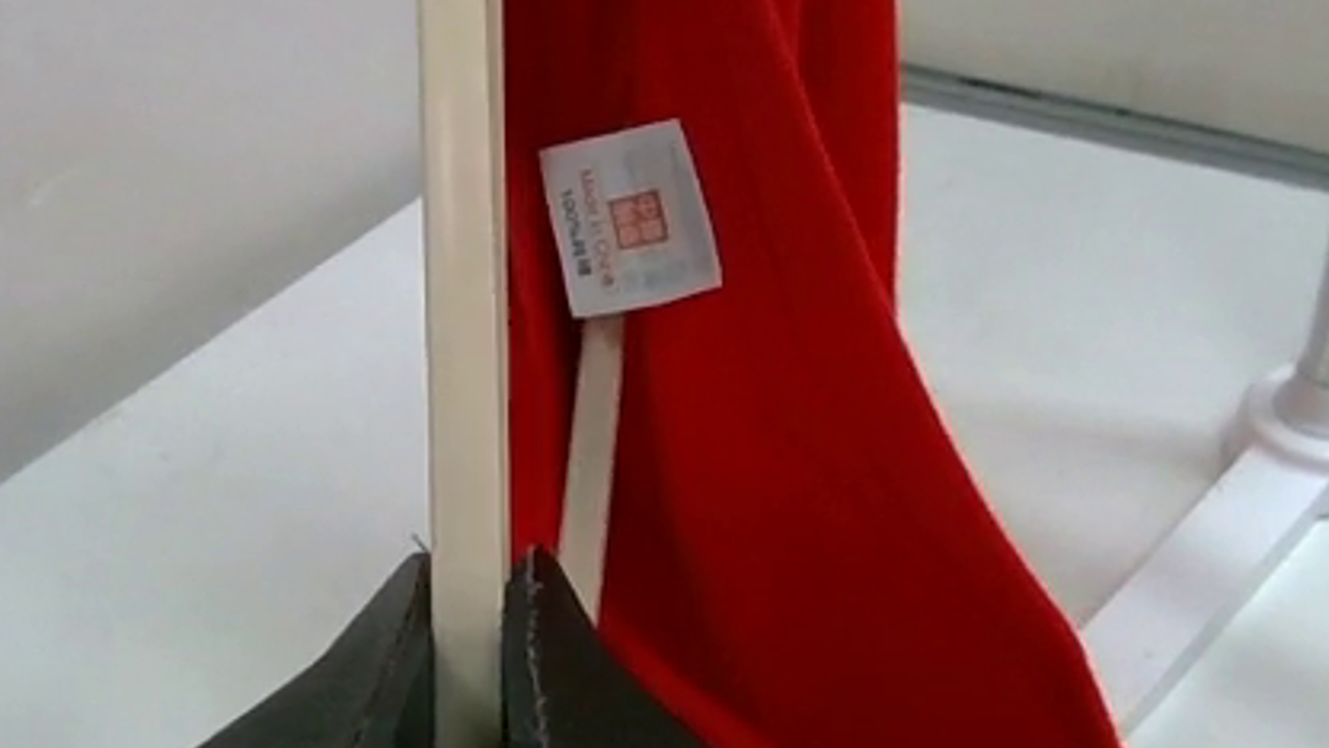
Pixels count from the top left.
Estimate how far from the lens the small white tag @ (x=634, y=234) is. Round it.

19 cm

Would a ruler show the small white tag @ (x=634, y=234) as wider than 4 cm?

No

